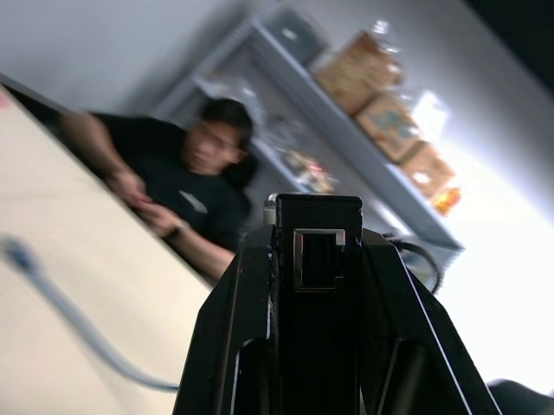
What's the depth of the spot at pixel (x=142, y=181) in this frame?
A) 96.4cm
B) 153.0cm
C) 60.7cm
A
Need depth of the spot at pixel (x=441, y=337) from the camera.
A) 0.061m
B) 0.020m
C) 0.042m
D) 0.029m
A
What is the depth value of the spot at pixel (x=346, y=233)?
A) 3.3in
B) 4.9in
A
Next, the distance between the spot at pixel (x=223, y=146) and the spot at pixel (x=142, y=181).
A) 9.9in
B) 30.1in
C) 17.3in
A
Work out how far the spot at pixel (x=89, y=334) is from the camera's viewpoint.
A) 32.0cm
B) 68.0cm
A
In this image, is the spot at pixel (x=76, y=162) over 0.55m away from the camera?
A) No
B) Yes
B
